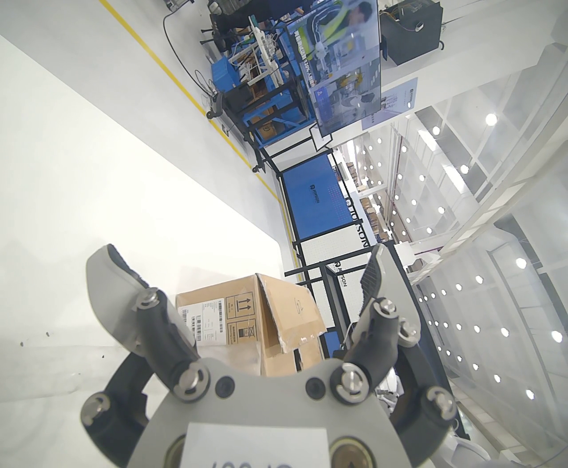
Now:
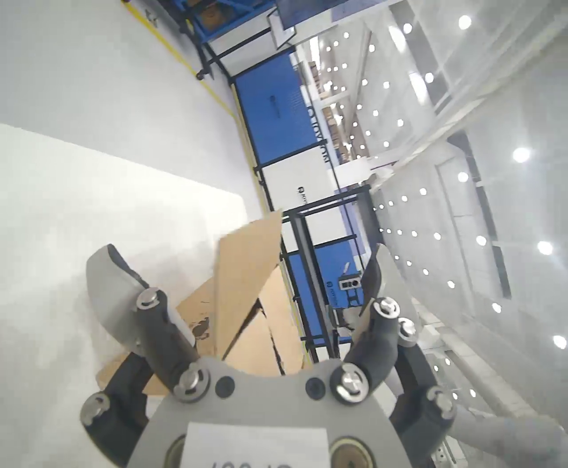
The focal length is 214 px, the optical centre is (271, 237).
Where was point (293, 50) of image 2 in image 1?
[331, 152]
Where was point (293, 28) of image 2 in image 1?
[329, 136]
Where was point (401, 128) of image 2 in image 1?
[443, 215]
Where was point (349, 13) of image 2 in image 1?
[378, 122]
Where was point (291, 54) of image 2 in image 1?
[329, 155]
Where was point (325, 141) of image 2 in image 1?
[360, 220]
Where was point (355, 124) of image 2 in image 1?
[394, 212]
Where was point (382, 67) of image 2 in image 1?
[416, 163]
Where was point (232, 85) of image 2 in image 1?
[279, 177]
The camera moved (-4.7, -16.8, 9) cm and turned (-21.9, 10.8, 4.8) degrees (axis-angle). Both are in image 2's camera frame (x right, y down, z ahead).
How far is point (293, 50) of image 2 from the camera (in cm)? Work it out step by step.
In image 1: (331, 152)
Lens distortion: too large to triangulate
Depth: about 306.6 cm
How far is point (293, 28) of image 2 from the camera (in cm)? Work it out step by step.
In image 1: (329, 136)
Lens distortion: too large to triangulate
Depth: about 232.7 cm
